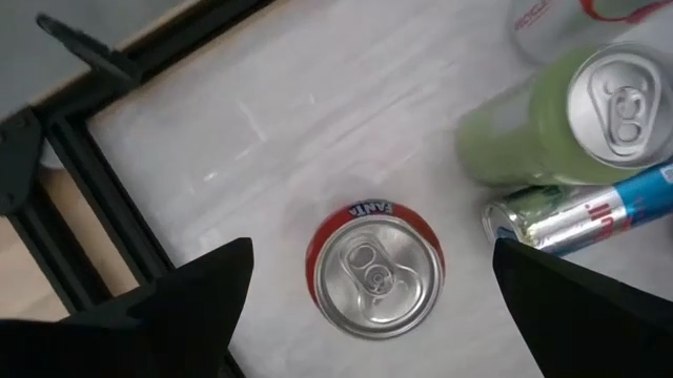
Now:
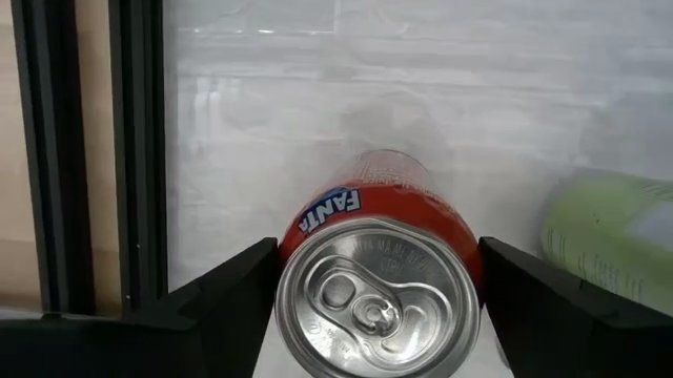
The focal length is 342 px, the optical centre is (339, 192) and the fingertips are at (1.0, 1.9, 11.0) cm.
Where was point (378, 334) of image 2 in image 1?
[377, 292]
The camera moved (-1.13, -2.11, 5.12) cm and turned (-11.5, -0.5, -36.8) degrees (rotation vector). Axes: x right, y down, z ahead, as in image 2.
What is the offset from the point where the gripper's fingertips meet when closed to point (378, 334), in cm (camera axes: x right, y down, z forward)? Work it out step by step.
Match in image 1: (377, 292)
Lens distortion: small
Without the rotation = (377, 292) rotated by (11.5, 0.5, 36.8) degrees = (334, 229)
Disparity in y = 229 − 334 = -105 px
Pixels from centre = 229 − 192 = 37 px
Depth = (focal length × move down − pixels from centre × move ahead) ÷ disparity = (342 × (-2.11) − 37 × 5.12) ÷ (-105) = (-721.62 − 189.44) ÷ (-105) = -911.06 ÷ (-105) = 8.7 cm
Right of the camera = (x − centre x) × depth ÷ focal length = (378 − 339) × 8.7 ÷ 342 = 1.0 cm
Down from the camera = (y − centre y) × depth ÷ focal length = (334 − 192) × 8.7 ÷ 342 = 3.6 cm
From the fingertips = (right, down, depth) − fingertips = (1.0, 3.6, 8.7) − (1.0, 1.9, 11.0) = (0.0, 1.7, -2.3) cm
If I closed now, would that point be between the fingertips? maybe
